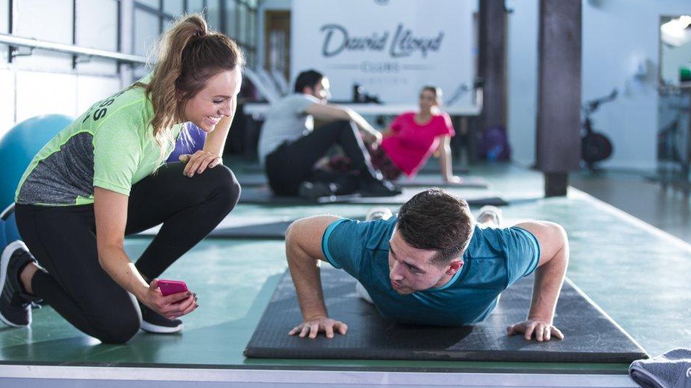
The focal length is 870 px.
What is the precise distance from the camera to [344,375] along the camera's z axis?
6.52ft

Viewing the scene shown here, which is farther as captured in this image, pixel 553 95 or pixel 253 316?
pixel 553 95

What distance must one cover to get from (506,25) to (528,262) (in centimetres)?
1181

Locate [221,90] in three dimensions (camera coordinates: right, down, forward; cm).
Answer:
(-29, -24, 202)

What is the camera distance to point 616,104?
12.1 meters

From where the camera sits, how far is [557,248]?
7.26 ft

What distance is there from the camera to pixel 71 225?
2.20 meters

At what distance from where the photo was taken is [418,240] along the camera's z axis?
6.17ft

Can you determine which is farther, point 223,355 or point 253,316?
point 253,316

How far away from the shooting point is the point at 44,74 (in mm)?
5383

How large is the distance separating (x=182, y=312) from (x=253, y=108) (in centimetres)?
792

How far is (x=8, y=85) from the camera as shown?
4731mm

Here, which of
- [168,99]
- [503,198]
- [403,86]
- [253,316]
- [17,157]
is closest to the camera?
[168,99]

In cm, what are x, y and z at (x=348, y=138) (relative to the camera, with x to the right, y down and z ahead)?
(2, -36, 565)

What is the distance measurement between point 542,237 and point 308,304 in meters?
0.63

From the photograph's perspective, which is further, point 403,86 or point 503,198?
point 403,86

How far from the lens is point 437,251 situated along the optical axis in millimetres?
1900

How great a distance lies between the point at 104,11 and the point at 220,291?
459 centimetres

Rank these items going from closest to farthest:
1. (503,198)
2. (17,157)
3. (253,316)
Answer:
1. (253,316)
2. (17,157)
3. (503,198)

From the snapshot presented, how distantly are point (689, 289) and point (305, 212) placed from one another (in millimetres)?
2576

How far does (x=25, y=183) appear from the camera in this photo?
7.30 ft

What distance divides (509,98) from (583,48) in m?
1.34

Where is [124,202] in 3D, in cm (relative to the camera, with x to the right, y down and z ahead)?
(-50, 2, 194)
